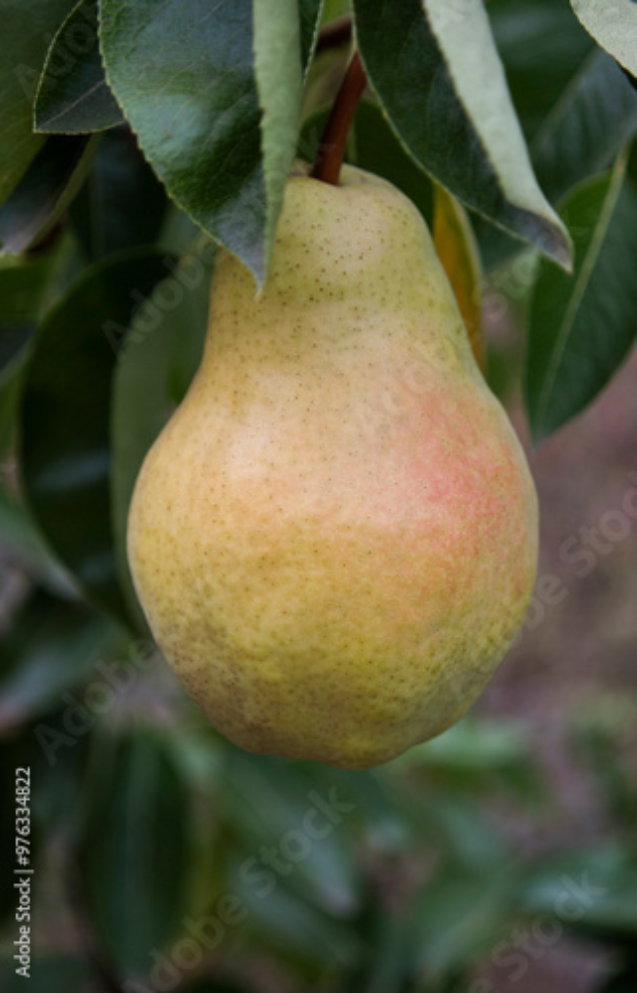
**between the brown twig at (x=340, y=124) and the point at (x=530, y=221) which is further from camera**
Of the brown twig at (x=340, y=124) and the point at (x=530, y=221), the one sitting further away is the brown twig at (x=340, y=124).

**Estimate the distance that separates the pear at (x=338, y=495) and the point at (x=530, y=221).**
The 3D distance between the pear at (x=338, y=495) and the point at (x=530, y=221) comes to 5.5 cm.

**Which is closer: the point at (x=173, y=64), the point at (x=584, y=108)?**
Of the point at (x=173, y=64) and the point at (x=584, y=108), the camera is closer to the point at (x=173, y=64).

